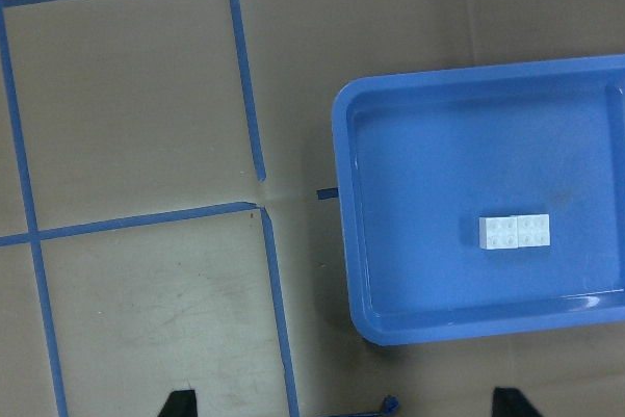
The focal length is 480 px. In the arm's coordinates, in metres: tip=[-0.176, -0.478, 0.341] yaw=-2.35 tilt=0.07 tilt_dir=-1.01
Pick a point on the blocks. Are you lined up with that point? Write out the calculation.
Blocks: at (515, 233)
Where the gripper would land: (316, 263)
Error right in the image ≈ 0.202 m
Error up in the image ≈ 0.032 m
Image right, in the arm's axes = (cos(yaw), sin(yaw)) = (cos(-2.35), sin(-2.35)) = (-0.703, -0.711)
Image up, in the arm's axes = (-sin(yaw), cos(yaw)) = (0.711, -0.703)
Move = error right × image right + error up × image up = 0.202 × (-0.703, -0.711) + 0.032 × (0.711, -0.703) = (-0.119, -0.166) m
Target = tip + move = (-0.176, -0.478) + (-0.119, -0.166) = (-0.295, -0.644) m
Distance to move = √((-0.119)² + (-0.166)²) = 0.204 m
Lined up (within 0.02 m)? 0.204 ≥ 0.02, so no
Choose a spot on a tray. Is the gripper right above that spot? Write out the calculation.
Tray: at (421, 178)
Where the gripper would land: (316, 263)
Error right in the image ≈ 0.112 m
Error up in the image ≈ 0.089 m
Image right, in the arm's axes = (cos(yaw), sin(yaw)) = (cos(-2.35), sin(-2.35)) = (-0.703, -0.711)
Image up, in the arm's axes = (-sin(yaw), cos(yaw)) = (0.711, -0.703)
Move = error right × image right + error up × image up = 0.112 × (-0.703, -0.711) + 0.089 × (0.711, -0.703) = (-0.015, -0.142) m
Target = tip + move = (-0.176, -0.478) + (-0.015, -0.142) = (-0.191, -0.620) m
Distance to move = √((-0.015)² + (-0.142)²) = 0.143 m
Lined up (within 0.02 m)? 0.143 ≥ 0.02, so no
